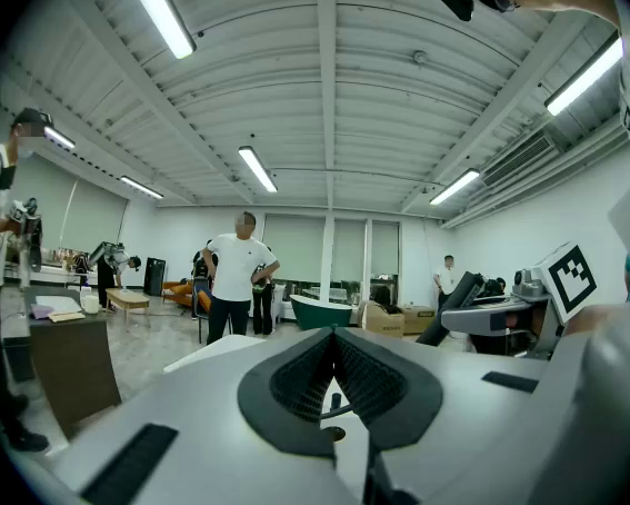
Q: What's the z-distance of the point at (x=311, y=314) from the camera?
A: 2931 millimetres
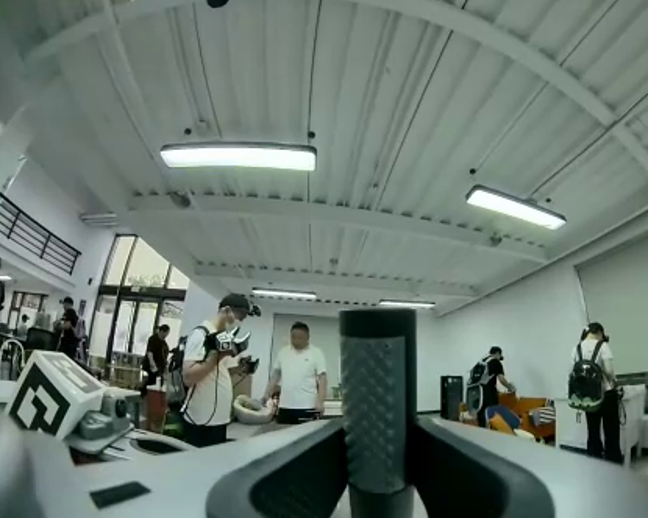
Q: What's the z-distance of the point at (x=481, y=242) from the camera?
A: 2424 millimetres
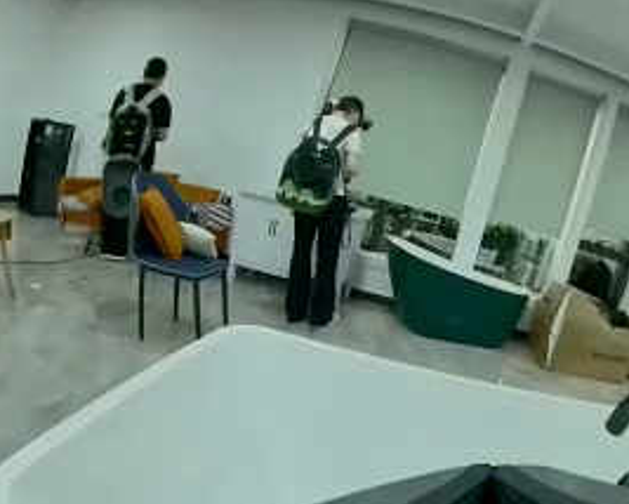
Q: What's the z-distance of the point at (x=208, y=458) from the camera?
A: 709 millimetres
